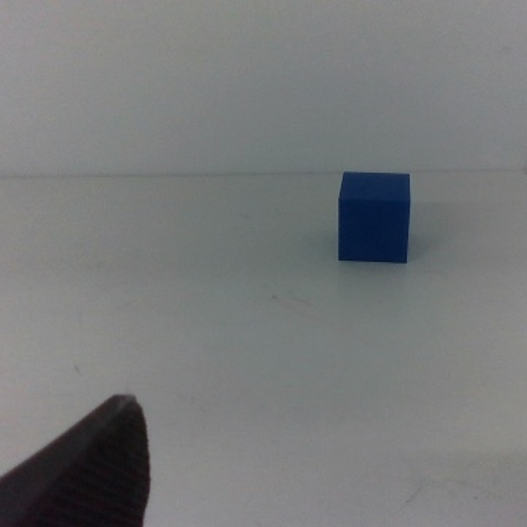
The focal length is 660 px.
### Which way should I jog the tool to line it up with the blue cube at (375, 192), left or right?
right

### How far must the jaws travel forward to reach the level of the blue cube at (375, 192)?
approx. 36.1 cm

